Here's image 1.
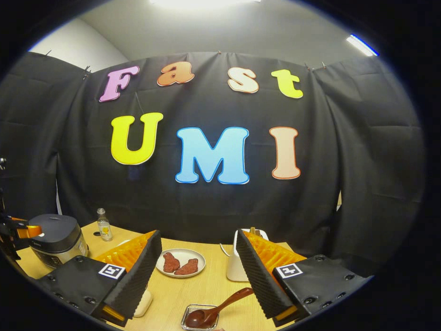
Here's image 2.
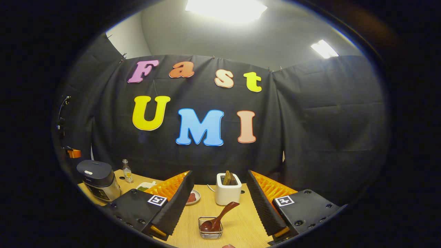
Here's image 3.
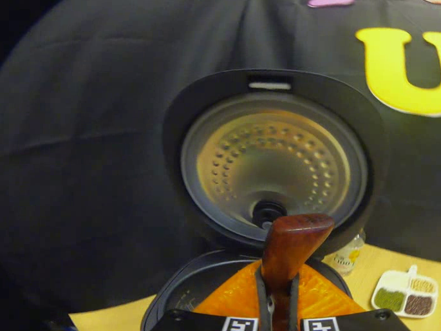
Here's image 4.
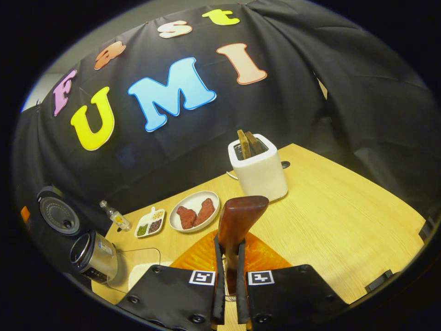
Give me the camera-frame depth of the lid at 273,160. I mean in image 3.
About 21.5cm
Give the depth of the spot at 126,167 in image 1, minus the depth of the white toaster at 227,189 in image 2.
29.2cm
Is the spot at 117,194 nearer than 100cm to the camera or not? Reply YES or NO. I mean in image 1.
YES
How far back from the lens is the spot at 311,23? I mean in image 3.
About 54.6cm
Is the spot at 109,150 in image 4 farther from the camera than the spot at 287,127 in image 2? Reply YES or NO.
NO
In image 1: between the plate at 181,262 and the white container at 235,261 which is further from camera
The plate
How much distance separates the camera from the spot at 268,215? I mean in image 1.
About 77.6cm
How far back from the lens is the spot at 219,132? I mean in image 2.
About 90.5cm
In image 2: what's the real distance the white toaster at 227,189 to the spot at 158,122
About 73.5cm
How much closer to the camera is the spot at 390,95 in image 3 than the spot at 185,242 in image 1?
28.1cm
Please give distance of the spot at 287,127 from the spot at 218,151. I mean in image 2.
About 67.5cm
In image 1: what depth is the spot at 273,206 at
About 78.0cm
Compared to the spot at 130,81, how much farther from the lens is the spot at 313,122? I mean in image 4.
About 16.0cm
